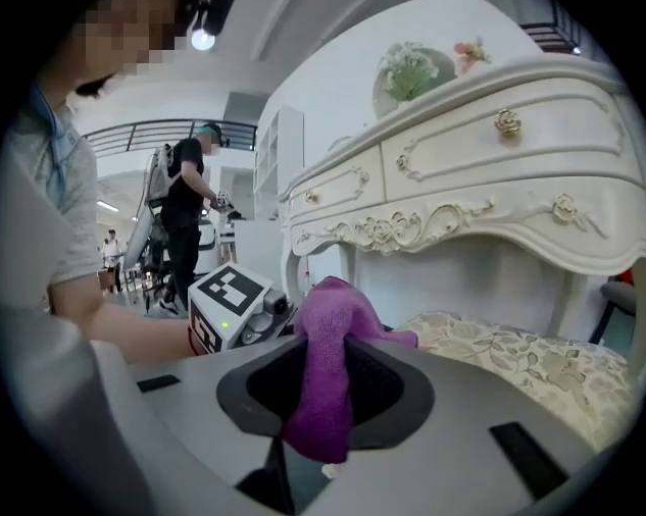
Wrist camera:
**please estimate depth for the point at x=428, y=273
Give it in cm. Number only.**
56.8

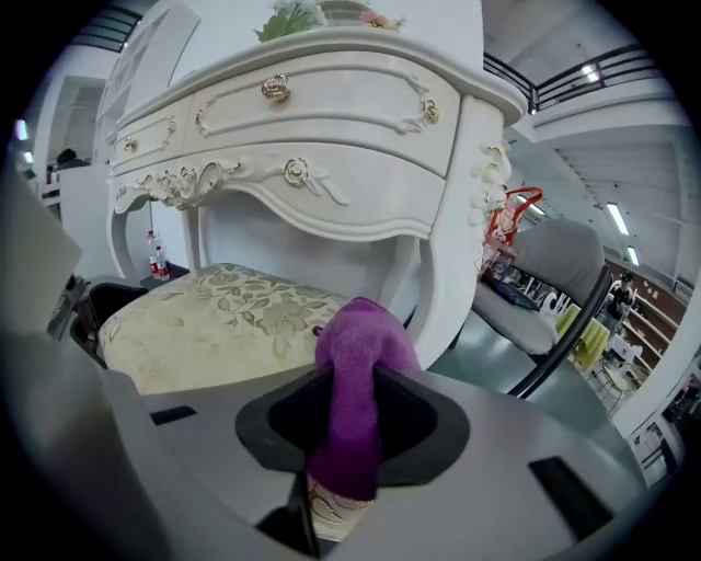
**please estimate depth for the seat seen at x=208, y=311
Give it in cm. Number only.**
14.3

